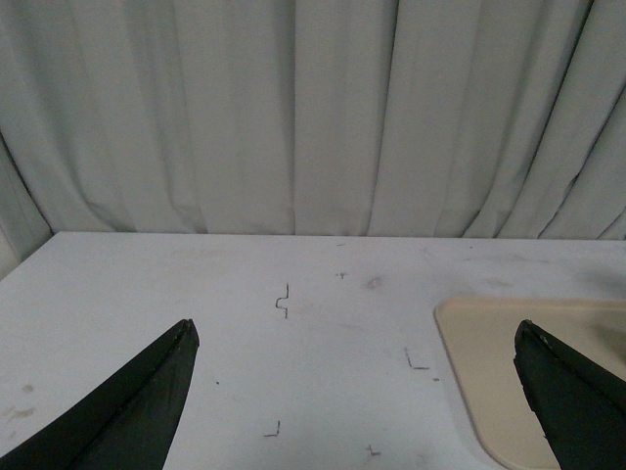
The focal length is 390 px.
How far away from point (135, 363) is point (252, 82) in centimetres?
46.8

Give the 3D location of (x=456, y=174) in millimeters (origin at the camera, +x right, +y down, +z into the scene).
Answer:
(211, -97, 573)

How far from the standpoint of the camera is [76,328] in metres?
0.461

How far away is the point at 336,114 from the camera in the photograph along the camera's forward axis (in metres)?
0.508

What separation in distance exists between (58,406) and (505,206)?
632 mm

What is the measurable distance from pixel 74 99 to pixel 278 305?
0.378 metres

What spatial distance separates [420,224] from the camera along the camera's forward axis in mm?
625

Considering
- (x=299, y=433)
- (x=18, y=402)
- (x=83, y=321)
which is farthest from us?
(x=83, y=321)

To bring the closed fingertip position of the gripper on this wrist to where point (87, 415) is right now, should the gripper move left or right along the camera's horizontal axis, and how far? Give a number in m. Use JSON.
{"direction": "left", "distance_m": 0.048}

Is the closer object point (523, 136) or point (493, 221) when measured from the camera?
point (523, 136)

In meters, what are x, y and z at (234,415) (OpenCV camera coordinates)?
(-0.073, 0.164, 0.364)

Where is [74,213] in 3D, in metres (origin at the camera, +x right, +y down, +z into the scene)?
(-0.379, -0.043, 0.618)

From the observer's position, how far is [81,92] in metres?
0.500

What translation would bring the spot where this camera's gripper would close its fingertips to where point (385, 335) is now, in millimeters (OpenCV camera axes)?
(77, 89, 356)

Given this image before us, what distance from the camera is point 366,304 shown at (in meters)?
0.505

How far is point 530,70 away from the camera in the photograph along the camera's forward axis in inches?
19.25

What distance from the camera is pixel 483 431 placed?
349mm

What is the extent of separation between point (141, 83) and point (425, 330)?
46.5cm

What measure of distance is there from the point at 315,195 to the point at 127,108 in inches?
10.93

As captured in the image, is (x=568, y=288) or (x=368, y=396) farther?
(x=568, y=288)

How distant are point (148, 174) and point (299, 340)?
1.071ft

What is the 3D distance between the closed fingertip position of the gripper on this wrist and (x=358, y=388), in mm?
320

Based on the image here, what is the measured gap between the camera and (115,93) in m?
0.492

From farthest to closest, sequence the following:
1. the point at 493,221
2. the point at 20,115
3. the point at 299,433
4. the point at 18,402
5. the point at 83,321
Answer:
1. the point at 493,221
2. the point at 20,115
3. the point at 83,321
4. the point at 18,402
5. the point at 299,433

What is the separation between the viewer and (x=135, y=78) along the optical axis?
48.2 centimetres

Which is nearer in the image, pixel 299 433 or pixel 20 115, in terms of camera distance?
pixel 299 433

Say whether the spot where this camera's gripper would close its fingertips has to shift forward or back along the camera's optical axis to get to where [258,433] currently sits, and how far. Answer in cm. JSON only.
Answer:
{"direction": "forward", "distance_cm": 24.8}
